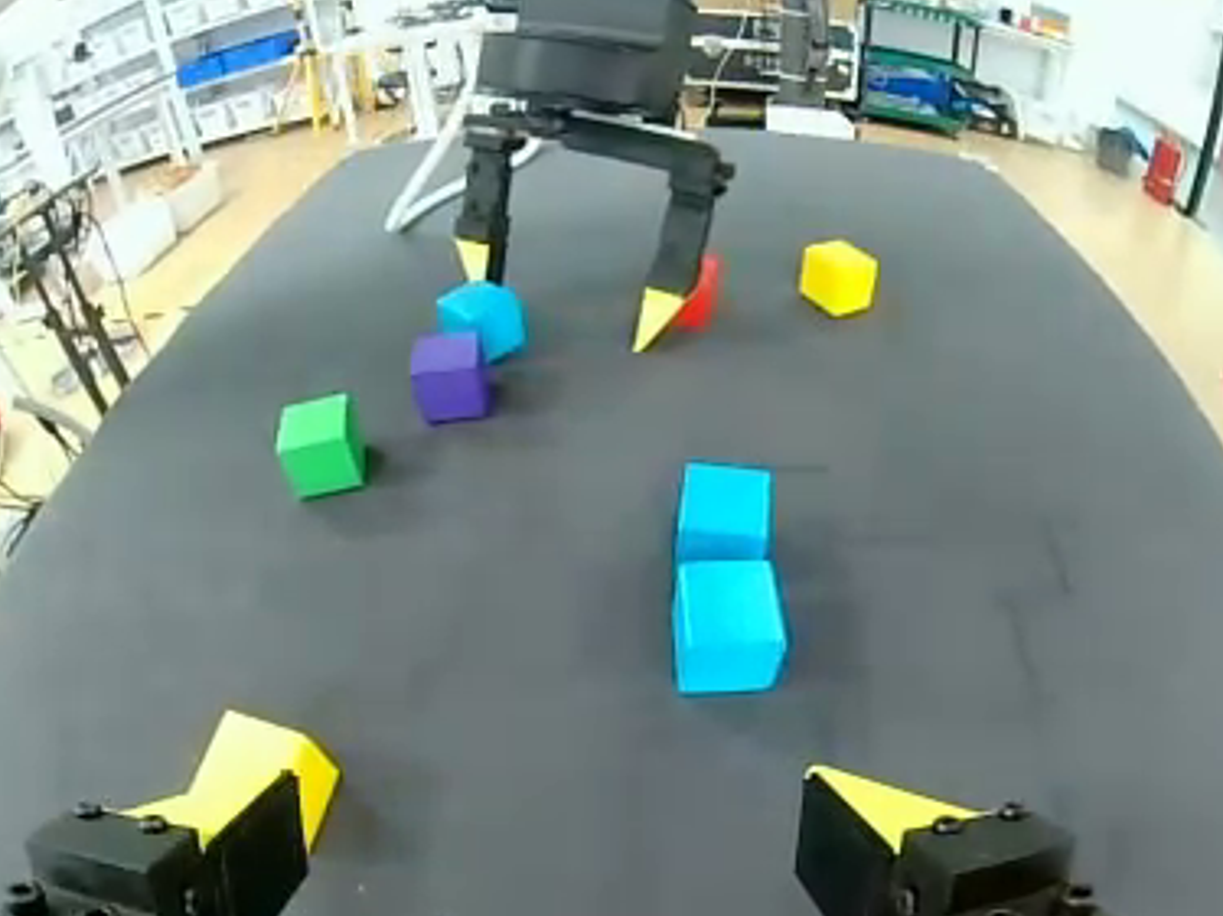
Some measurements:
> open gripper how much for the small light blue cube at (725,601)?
3.2 centimetres
